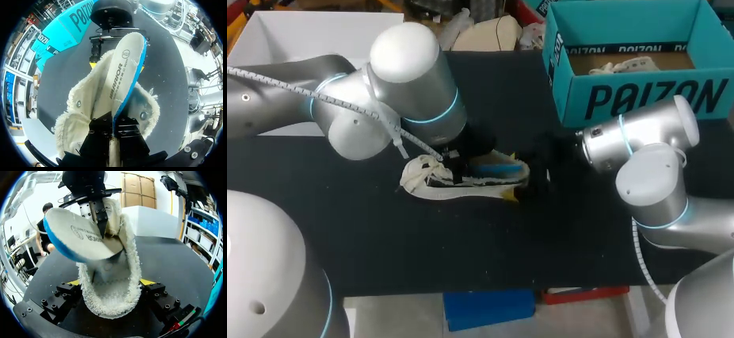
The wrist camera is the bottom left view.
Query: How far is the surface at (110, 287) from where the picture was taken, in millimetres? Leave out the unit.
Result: 100
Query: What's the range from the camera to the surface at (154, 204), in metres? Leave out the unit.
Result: 1.125
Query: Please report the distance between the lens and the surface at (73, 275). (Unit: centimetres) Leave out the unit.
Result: 13.2
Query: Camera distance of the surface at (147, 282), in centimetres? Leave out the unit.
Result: 8.5
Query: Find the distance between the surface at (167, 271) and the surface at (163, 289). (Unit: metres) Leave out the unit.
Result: 0.100
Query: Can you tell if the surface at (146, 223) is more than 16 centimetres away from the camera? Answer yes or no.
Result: Yes
